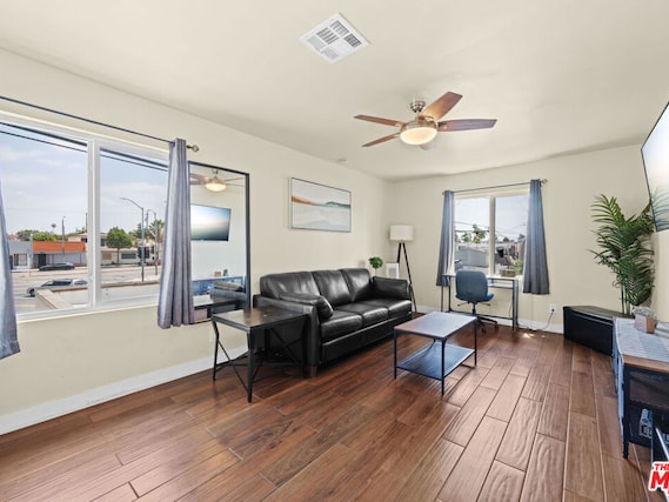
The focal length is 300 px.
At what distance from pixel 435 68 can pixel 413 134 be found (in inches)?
18.4

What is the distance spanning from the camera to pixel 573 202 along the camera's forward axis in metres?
4.24

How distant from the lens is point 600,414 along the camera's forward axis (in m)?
2.24

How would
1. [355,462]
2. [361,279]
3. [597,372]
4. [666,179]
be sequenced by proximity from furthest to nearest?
1. [361,279]
2. [597,372]
3. [666,179]
4. [355,462]

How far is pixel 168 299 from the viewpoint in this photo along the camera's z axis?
263cm

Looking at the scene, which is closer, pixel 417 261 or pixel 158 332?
pixel 158 332

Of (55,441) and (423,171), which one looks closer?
(55,441)

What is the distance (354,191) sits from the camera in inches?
201

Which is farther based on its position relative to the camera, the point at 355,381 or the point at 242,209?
the point at 242,209

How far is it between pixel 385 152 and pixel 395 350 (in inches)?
102

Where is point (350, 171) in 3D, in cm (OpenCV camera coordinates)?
(27, -133, 503)

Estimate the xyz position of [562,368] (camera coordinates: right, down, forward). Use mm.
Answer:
(2290, 1182, 3084)

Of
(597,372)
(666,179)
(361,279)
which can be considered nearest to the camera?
(666,179)

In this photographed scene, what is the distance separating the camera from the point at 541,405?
2.37 m

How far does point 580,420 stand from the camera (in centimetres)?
217

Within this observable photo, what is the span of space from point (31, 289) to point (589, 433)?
13.1 feet

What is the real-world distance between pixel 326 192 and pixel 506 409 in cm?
334

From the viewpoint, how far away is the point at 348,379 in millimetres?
2811

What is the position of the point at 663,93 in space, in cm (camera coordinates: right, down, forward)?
(269, -129, 253)

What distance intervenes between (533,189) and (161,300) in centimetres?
495

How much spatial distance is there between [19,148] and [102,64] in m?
0.85

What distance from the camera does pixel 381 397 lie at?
96.9 inches

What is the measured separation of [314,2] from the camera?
1614 millimetres
